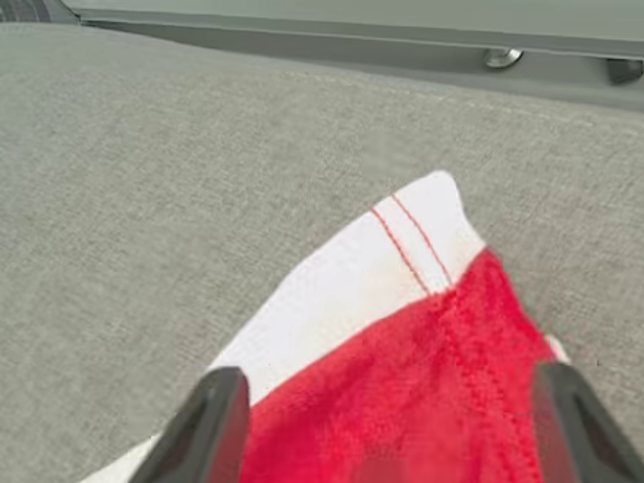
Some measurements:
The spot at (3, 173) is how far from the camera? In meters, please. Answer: About 0.298 m
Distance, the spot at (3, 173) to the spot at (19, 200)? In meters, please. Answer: About 0.023 m
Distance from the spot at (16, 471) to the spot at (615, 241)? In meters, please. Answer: About 0.175 m
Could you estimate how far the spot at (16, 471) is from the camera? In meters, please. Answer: About 0.205 m
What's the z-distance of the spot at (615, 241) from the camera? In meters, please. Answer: About 0.168 m
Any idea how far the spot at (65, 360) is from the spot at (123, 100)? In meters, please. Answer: About 0.114 m
